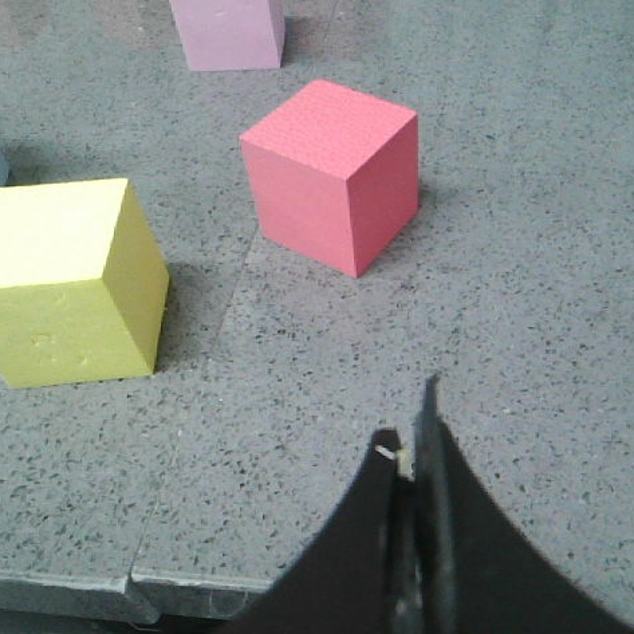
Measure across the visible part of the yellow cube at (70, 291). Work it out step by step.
Real span ≈ 8.3 cm
Edge pixels: (62, 184), (77, 380)
Span in the image = √((77 - 62)² + (380 - 184)²) = 197 px
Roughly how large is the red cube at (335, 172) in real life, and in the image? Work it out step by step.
Real span ≈ 9.5 cm
Edge pixels: (245, 132), (415, 208)
Span in the image = √((415 - 245)² + (208 - 132)²) = 186 px
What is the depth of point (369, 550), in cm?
7.6
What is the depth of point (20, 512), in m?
0.248
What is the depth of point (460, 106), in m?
0.428
